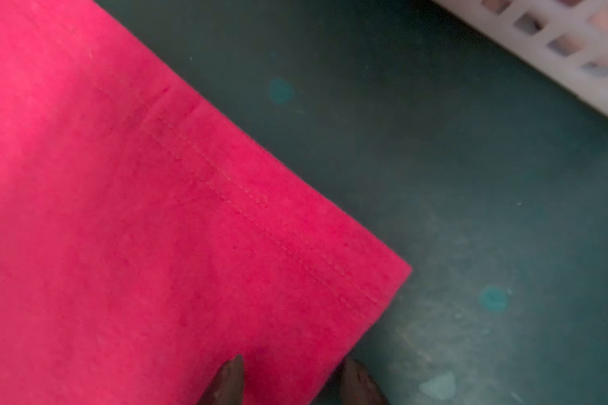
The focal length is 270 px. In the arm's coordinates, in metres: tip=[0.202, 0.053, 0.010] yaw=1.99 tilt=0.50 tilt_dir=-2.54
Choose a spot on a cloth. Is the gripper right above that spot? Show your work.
Cloth: pixel (111, 247)
Spot straight below the gripper: (281, 380)
Gap right in the image ≈ -0.067 m
Gap up in the image ≈ 0.042 m
Image right, in the arm's axes = (cos(yaw), sin(yaw)) = (cos(1.99), sin(1.99)) = (-0.407, 0.913)
Image up, in the arm's axes = (-sin(yaw), cos(yaw)) = (-0.913, -0.407)
Move = gap right · image right + gap up · image up = -0.067 · (-0.407, 0.913) + 0.042 · (-0.913, -0.407) = (-0.011, -0.078) m
Goal = tip + move = (0.202, 0.053) + (-0.011, -0.078) = (0.191, -0.025) m
Distance to move = √((-0.011)² + (-0.078)²) = 0.079 m
Lined up (within 0.02 m)? 0.079 ≥ 0.02, so no
